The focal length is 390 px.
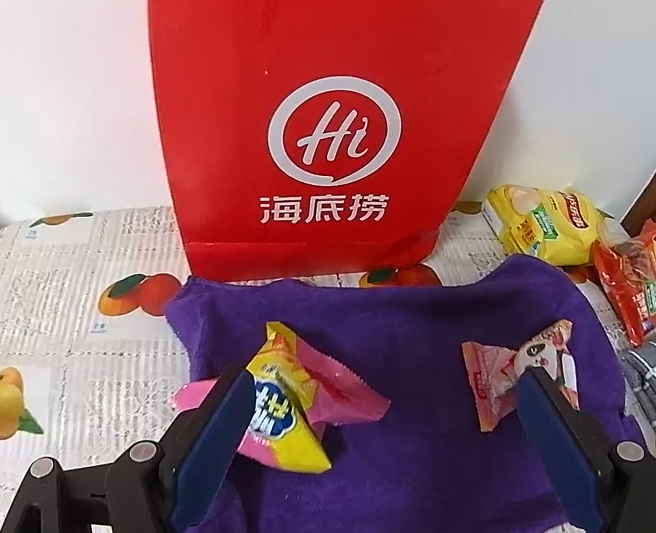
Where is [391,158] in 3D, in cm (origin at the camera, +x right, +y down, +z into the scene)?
(4.2, -7.4, 26.0)

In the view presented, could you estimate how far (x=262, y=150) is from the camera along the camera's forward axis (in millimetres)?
241

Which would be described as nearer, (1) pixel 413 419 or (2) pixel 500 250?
(1) pixel 413 419

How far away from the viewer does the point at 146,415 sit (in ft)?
0.835

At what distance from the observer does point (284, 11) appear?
0.172 metres

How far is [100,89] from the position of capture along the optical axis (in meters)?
0.286

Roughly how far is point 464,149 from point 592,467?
24.6cm

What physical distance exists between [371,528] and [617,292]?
350 mm

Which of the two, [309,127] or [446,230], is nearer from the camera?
[309,127]

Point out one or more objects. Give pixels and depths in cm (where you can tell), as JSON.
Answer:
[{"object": "pink packet", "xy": [514, 366]}, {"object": "red paper bag", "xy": [329, 111], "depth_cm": 22.4}, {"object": "yellow chip bag", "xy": [546, 226], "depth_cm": 36.9}, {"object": "purple towel", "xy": [393, 437], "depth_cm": 26.1}, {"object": "yellow-pink packet", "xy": [291, 405], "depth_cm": 21.3}, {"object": "orange chip bag", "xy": [641, 277], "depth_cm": 33.2}]

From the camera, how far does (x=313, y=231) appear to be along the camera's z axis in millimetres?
307

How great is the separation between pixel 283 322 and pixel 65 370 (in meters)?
0.193

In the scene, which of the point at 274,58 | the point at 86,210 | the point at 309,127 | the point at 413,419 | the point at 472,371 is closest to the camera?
the point at 274,58

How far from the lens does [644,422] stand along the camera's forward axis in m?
0.269

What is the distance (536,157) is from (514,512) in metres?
0.404

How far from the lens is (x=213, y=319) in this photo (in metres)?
0.280

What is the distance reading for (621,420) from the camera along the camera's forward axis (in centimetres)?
24.0

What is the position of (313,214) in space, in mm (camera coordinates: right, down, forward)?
(-11, -39, 292)
